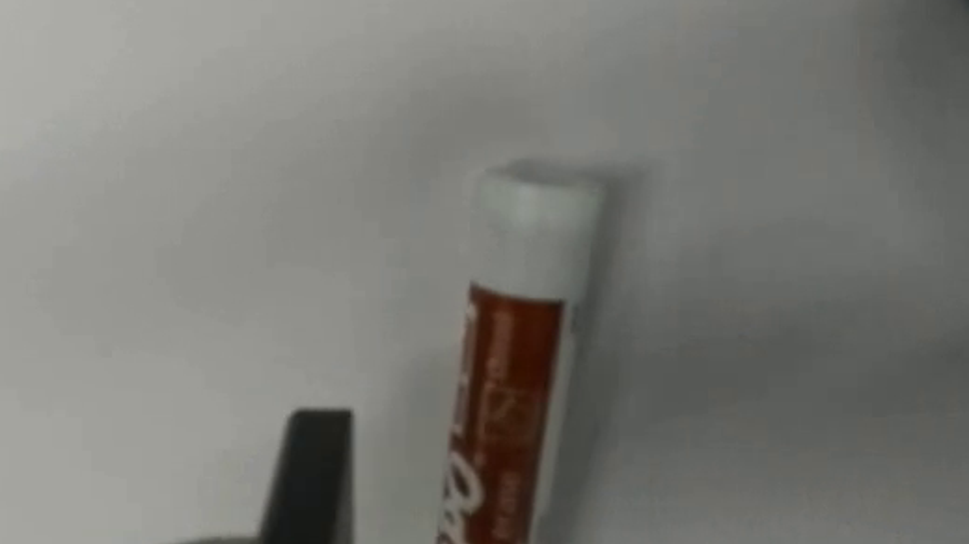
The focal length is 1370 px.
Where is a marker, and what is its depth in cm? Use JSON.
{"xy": [537, 204], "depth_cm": 20.6}
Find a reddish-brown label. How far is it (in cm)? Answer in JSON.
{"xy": [513, 325], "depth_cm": 20.5}
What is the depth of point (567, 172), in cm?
21.7
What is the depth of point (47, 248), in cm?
21.4
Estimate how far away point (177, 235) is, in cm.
21.5
